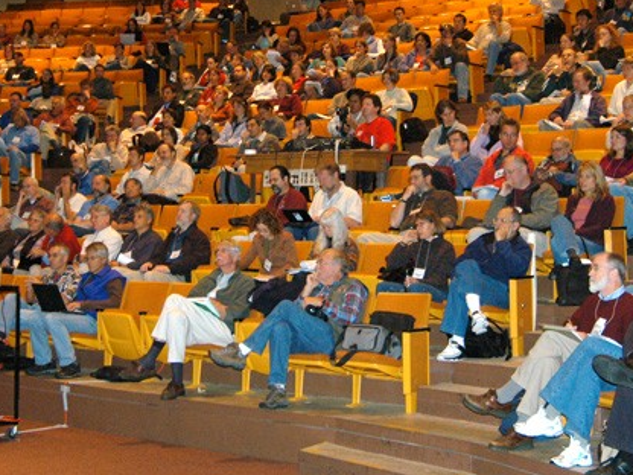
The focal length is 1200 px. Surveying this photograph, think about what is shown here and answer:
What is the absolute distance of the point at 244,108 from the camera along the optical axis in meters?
11.5

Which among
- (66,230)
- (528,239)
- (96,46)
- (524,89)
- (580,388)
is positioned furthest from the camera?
(96,46)

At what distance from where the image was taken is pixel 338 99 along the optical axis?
10.9 meters

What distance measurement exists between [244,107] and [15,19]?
987 centimetres

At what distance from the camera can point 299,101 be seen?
1186cm

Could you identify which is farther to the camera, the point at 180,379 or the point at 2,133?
the point at 2,133

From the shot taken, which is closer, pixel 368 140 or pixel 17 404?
pixel 17 404

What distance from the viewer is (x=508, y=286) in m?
6.64

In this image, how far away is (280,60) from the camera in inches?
561

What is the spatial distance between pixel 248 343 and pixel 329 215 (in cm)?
144

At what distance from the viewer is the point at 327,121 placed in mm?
10948

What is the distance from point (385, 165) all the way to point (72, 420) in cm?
360

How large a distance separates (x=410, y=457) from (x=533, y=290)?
1.45 meters

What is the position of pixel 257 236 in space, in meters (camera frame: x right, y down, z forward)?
(-0.38, 0.00, 7.72)

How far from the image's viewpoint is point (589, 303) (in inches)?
220

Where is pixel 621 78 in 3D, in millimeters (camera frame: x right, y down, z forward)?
(2569, -1346, 10404)

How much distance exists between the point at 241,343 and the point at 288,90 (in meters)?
6.27

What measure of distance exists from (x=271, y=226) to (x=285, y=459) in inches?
74.0

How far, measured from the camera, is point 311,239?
844cm

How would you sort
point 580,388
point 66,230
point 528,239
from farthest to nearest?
point 66,230
point 528,239
point 580,388

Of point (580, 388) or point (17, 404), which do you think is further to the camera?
point (17, 404)

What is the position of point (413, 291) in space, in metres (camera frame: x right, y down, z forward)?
(0.55, 0.31, 6.92)

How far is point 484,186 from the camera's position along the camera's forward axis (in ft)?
27.8
